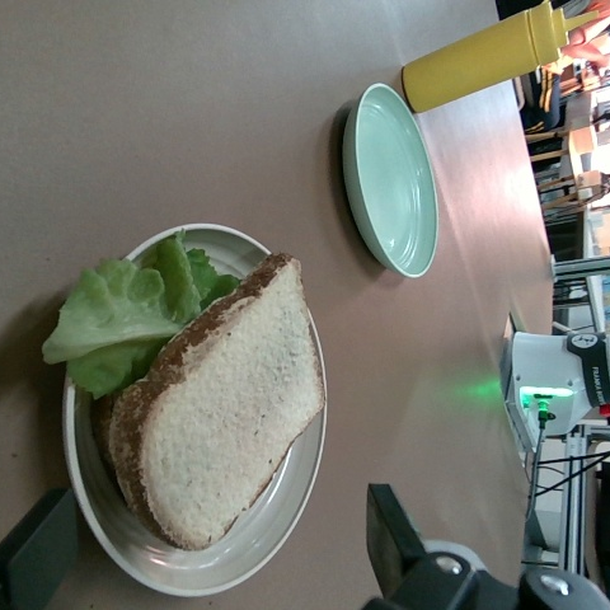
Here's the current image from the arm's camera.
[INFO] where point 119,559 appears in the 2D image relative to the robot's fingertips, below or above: below
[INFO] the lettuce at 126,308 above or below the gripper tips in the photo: above
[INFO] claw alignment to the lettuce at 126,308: 46 millimeters left; 58 millimeters up
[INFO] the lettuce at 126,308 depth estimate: 216 millimeters
